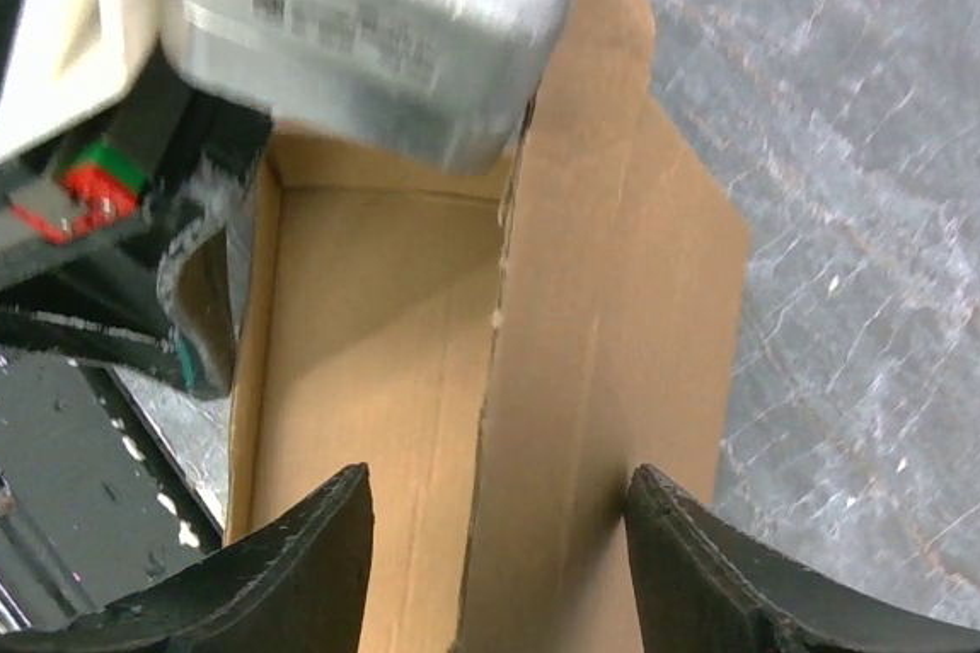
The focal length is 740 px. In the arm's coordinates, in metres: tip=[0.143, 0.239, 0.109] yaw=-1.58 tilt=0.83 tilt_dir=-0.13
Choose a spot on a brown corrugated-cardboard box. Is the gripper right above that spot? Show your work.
Brown corrugated-cardboard box: pixel (442, 375)
Going straight down, the gripper lands at: (498, 479)
Offset right in the picture ~ -0.006 m
Offset up in the picture ~ 0.018 m
Picture right, in the arm's axes = (cos(yaw), sin(yaw)) = (cos(-1.58), sin(-1.58)) = (-0.009, -1.000)
Picture up, in the arm's axes = (-sin(yaw), cos(yaw)) = (1.000, -0.009)
Move = offset right * picture right + offset up * picture up = -0.006 * (-0.009, -1.000) + 0.018 * (1.000, -0.009) = (0.018, 0.006) m
Goal = tip + move = (0.143, 0.239) + (0.018, 0.006) = (0.161, 0.245) m
Distance to move = sqrt(0.018**2 + 0.006**2) = 0.019 m
Lined up (within 0.02 m)? 0.019 < 0.02, so yes
